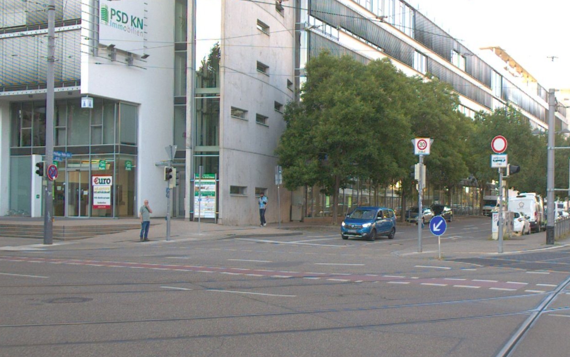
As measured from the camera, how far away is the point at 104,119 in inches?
1691

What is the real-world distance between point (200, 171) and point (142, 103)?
8.97m

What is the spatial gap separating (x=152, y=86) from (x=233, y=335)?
120 feet

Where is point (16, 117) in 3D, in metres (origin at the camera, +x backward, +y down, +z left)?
(-47.00, -3.57, 16.65)

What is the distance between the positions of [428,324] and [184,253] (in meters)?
18.8

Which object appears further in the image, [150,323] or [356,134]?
[356,134]

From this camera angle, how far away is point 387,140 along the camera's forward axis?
156 feet

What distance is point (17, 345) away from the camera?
8648 mm

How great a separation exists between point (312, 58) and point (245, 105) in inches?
468

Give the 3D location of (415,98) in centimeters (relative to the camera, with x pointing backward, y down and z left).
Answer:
(-4770, -498, -855)

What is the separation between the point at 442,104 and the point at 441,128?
256cm

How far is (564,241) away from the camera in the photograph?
36.3 m

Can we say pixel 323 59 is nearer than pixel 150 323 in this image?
No

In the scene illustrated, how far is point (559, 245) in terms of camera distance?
32354 millimetres

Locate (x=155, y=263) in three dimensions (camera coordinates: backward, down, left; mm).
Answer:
(-23080, 2511, 4028)

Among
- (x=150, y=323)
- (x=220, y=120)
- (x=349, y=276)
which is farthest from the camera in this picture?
(x=220, y=120)

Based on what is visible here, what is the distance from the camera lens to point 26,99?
141 ft

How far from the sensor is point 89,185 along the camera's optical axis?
48.4m

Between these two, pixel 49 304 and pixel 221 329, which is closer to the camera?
pixel 221 329

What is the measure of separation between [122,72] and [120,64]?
0.39 m

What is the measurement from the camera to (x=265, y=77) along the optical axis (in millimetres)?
47565

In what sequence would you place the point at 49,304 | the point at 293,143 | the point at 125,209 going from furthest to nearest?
the point at 125,209, the point at 293,143, the point at 49,304

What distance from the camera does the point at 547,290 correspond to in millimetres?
14625
